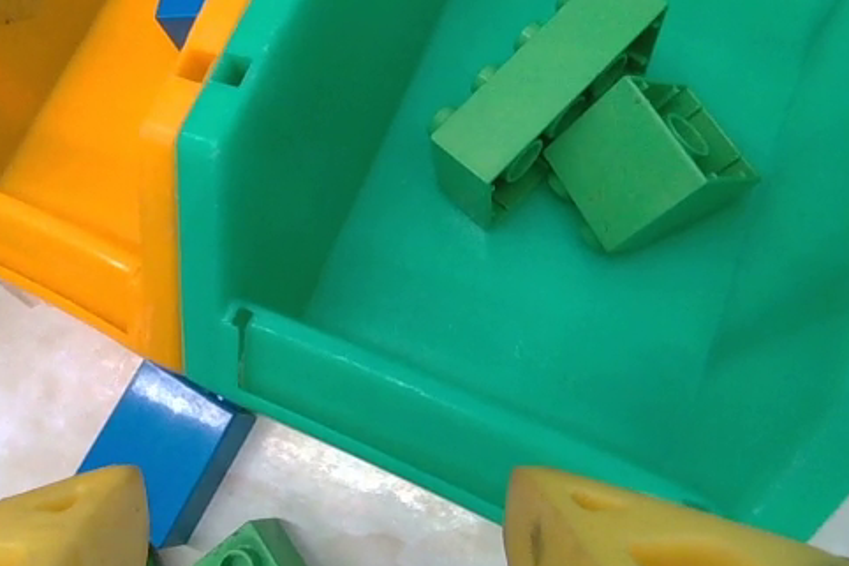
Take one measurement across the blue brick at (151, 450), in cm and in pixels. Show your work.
Actual size ≈ 3.4 cm
Edges: (106, 424), (216, 488)
Apparent size = √((216 − 106)² + (488 − 424)²) = 127 px
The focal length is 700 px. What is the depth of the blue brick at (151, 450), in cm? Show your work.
Depth = focal length × actual size / apparent size = 700 × 3.4 / 127 = 18.7 cm
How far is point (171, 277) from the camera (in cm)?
15.0
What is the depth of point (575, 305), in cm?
17.6
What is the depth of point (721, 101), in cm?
18.5
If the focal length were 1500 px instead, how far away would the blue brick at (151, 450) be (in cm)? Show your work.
Depth = focal length × actual size / apparent size = 1500 × 3.4 / 127 = 40.2 cm
